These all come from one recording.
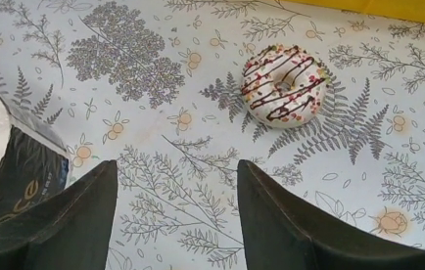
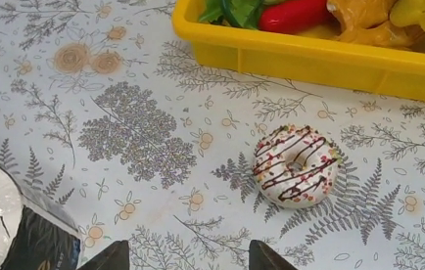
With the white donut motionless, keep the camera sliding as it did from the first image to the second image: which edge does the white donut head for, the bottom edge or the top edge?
The bottom edge.
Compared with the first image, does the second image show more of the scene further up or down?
Up.
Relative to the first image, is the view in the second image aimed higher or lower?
Higher.
